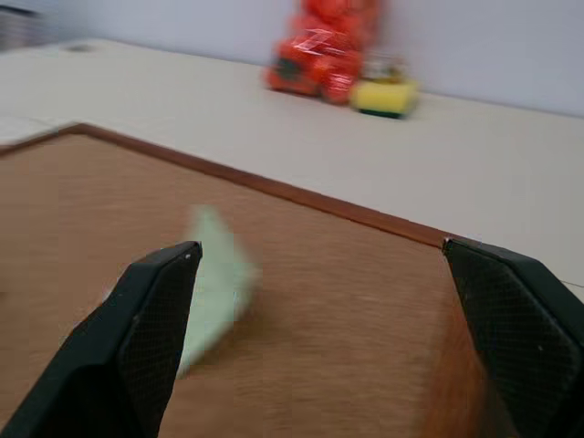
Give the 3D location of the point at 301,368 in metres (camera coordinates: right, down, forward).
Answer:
(0.006, 0.060, 0.147)

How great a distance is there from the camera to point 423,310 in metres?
0.174

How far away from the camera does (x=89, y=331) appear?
6.1 centimetres

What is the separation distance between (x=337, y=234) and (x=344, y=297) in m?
0.052

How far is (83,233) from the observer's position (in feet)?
0.705

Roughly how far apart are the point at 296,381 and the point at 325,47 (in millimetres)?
442

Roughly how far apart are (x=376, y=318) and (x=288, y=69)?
0.406m

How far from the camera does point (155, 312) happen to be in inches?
2.74

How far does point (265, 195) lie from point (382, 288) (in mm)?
111

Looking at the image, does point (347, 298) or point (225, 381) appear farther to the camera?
point (347, 298)

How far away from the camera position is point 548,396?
62 millimetres

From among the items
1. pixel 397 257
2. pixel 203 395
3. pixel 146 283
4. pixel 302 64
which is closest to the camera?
pixel 146 283

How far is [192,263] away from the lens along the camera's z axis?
9.4cm

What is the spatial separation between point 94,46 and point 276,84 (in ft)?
1.622

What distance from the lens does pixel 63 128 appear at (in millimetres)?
344

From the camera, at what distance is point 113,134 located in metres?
0.332

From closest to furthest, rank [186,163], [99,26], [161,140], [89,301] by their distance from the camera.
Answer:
[89,301]
[186,163]
[161,140]
[99,26]

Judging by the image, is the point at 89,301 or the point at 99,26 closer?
the point at 89,301

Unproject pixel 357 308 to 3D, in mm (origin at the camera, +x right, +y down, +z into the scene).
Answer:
(34, 43, 174)

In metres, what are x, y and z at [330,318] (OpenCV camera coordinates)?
(0.021, 0.046, 0.169)

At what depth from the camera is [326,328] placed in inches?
6.42

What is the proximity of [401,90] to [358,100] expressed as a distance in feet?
0.175

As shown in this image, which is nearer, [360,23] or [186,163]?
[186,163]
